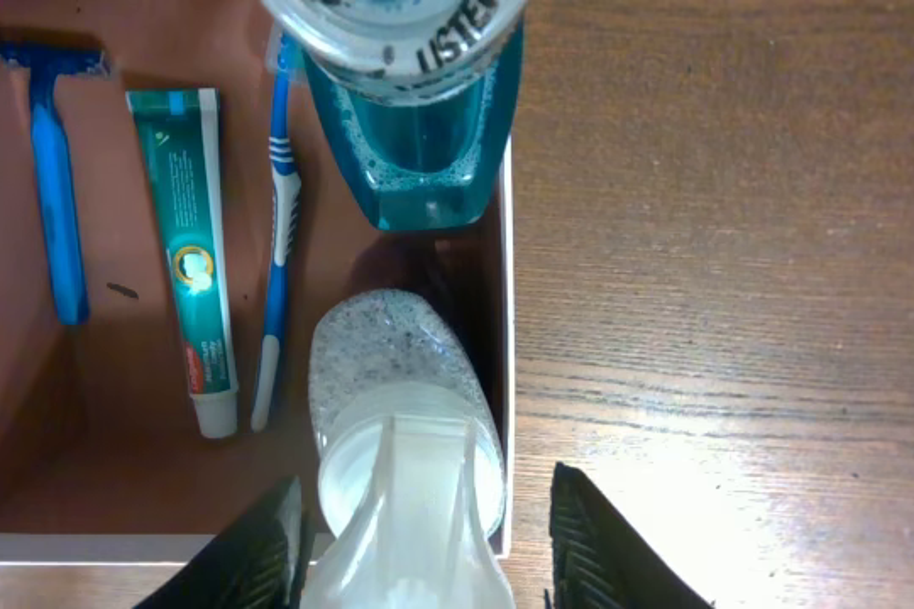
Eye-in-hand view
(1) How far is the blue toothbrush at (283, 168) beyond where the jaws currently end, along the gripper axis in centimetres? Digits only.
Solution: 14.8
(2) Work out how far left or right the blue toothbrush at (283, 168) is from the claw. I need it in centimetres.
Solution: left by 4.9
(3) For the fingers to point straight at the bottle at (412, 60), how much horizontal and vertical travel is needed in centimetres?
Solution: right by 0.1 and up by 7.0
(4) Looking at the wrist camera feed, what's the up/down separation between the blue toothbrush at (283, 168) and the gripper's pointing line in centimetres?
Solution: up by 2.9
